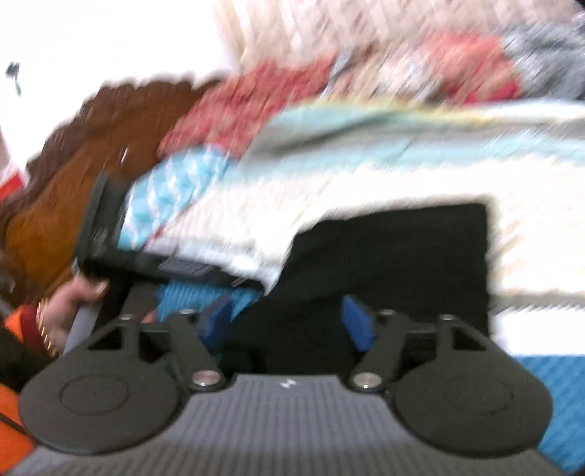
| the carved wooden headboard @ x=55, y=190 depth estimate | 67 centimeters |
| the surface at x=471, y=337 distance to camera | 7 centimeters |
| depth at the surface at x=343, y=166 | 55 centimeters |
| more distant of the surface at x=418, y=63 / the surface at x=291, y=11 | The surface at x=291, y=11 |
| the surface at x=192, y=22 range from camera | 115 centimeters |
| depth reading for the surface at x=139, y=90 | 90 centimeters |
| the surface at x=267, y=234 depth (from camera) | 44 centimeters |
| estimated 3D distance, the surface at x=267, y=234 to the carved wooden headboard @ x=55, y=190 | 81 centimeters |
